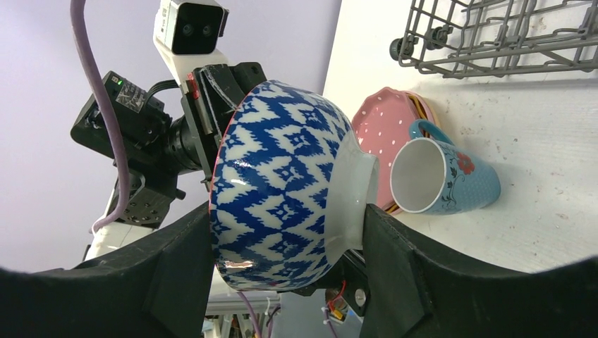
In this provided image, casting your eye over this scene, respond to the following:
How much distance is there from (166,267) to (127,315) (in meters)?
0.018

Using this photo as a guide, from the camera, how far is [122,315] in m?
0.060

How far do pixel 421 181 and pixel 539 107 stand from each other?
0.141 meters

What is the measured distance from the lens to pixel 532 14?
336mm

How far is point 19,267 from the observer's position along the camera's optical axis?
68.2 centimetres

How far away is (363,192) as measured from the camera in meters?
0.135

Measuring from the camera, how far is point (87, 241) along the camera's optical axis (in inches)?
28.23

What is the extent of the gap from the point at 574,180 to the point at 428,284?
313mm

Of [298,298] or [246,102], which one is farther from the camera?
[298,298]

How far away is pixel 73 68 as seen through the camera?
0.633 meters

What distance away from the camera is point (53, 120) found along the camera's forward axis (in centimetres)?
64.1

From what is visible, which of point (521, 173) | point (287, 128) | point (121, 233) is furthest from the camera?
point (121, 233)

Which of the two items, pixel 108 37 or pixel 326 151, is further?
pixel 108 37

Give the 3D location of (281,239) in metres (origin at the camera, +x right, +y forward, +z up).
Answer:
(-0.006, 0.121, -0.028)

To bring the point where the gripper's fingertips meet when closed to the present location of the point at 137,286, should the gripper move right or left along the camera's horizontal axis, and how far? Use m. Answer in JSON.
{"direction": "left", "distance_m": 0.031}

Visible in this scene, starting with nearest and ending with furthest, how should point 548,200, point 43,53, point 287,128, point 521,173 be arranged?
point 287,128, point 548,200, point 521,173, point 43,53

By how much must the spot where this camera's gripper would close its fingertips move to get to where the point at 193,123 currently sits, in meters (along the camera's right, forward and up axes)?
(-0.078, 0.090, 0.053)

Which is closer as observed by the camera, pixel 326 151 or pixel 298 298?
pixel 326 151

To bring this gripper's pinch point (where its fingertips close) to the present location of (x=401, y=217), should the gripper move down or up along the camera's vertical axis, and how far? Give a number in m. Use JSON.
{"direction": "down", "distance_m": 0.060}

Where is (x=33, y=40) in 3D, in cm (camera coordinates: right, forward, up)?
(-52.3, 60.1, 25.4)

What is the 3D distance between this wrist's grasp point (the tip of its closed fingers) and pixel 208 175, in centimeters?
11.5

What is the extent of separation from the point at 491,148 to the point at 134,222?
426mm

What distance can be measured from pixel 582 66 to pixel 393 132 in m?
0.221

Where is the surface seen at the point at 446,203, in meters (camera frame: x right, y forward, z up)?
(0.151, 0.306, -0.035)

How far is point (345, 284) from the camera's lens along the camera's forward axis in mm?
585

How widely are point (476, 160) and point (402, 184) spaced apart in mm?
82

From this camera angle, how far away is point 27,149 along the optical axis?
0.637 meters
